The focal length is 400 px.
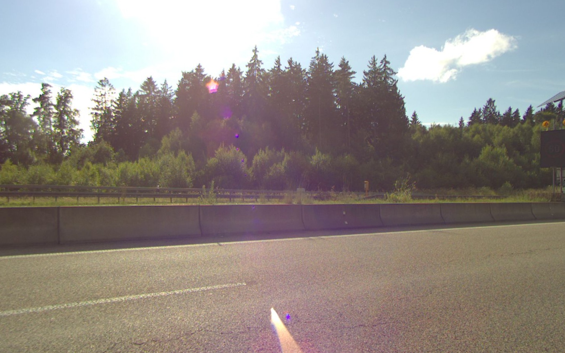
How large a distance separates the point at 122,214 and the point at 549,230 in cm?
1389

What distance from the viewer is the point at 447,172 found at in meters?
78.3

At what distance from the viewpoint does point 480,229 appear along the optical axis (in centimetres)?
1398

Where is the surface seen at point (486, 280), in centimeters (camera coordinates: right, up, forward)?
(322, -158, 665)

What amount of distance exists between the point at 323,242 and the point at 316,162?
156 feet

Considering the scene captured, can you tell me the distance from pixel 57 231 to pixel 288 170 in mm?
45681

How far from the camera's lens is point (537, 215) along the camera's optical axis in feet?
69.0

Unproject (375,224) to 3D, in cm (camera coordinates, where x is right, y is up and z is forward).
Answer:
(324, -163, 1446)

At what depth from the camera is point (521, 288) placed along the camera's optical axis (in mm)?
6063

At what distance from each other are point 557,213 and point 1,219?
2481 cm

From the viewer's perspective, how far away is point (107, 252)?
25.1ft

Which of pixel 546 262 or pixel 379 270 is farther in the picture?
pixel 546 262

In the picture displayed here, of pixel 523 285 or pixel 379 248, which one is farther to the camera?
pixel 379 248

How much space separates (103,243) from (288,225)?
18.4ft

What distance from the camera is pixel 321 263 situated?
24.5ft

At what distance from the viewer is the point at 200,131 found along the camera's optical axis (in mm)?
70128

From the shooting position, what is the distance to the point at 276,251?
8.34 meters

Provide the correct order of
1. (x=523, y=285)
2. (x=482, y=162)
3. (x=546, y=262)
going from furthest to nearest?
1. (x=482, y=162)
2. (x=546, y=262)
3. (x=523, y=285)

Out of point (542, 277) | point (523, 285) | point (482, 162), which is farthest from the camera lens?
point (482, 162)

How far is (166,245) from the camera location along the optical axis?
28.8 feet

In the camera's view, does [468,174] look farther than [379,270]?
Yes

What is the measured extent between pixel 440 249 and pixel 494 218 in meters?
10.7

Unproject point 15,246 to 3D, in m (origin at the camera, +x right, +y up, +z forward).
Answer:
(-5.53, -1.39, 7.83)
